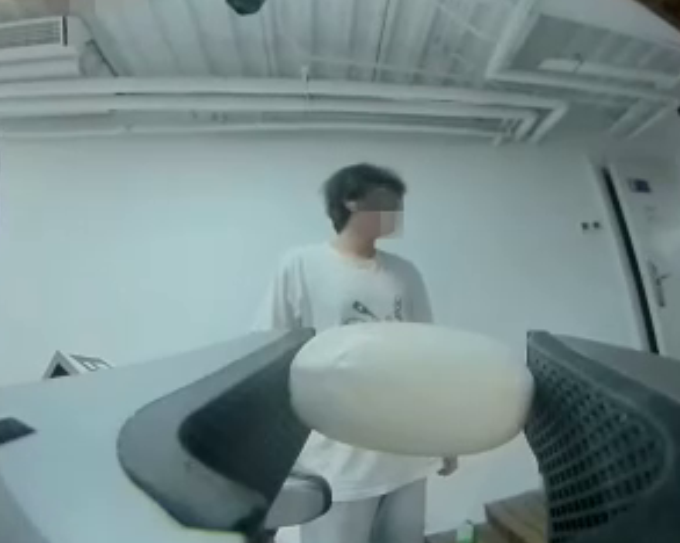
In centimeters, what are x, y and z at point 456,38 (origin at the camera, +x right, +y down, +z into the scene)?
(68.7, -141.9, 174.8)

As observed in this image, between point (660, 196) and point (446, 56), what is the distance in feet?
7.120

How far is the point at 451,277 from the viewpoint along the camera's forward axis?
2.099m

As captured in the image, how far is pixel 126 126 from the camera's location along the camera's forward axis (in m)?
2.201

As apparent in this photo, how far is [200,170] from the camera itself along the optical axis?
226.4cm

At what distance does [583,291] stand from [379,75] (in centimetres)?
206.5

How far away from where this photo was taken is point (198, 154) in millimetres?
2284

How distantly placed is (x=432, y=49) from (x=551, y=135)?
1241 millimetres

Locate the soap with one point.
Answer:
(409, 391)

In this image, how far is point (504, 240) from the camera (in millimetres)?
2139

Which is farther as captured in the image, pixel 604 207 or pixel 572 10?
pixel 604 207

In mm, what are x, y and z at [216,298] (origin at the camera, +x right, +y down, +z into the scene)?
(-715, 170, 2118)

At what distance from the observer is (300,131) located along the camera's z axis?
2299 millimetres

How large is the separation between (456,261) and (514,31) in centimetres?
139.0

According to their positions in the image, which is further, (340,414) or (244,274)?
(244,274)

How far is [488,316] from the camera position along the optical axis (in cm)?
205.3

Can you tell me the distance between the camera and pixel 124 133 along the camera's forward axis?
2.315 m

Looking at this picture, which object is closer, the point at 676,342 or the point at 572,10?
the point at 572,10
